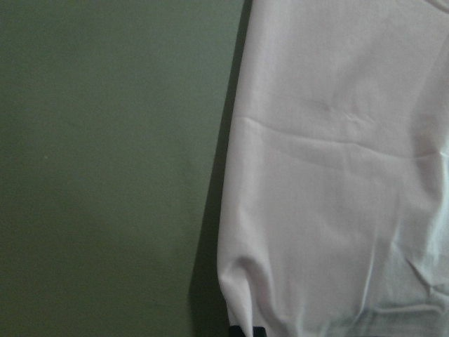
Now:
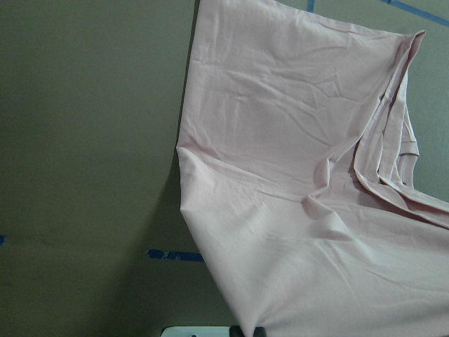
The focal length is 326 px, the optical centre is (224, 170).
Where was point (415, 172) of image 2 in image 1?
out of view
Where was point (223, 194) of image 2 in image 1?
out of view
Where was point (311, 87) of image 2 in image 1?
out of view
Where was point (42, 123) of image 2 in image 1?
out of view
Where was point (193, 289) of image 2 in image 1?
out of view
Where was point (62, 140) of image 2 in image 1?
out of view
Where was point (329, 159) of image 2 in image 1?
out of view
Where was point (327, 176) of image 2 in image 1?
out of view
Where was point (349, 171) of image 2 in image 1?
out of view
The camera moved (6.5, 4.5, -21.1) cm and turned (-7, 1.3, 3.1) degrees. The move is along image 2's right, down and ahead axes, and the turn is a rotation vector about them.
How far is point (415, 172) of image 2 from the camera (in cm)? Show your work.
Match in image 1: out of view, so can't triangulate
Estimated depth ≈ 48.3 cm
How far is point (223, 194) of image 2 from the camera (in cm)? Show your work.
Match in image 1: out of view, so can't triangulate
Estimated depth ≈ 38.0 cm
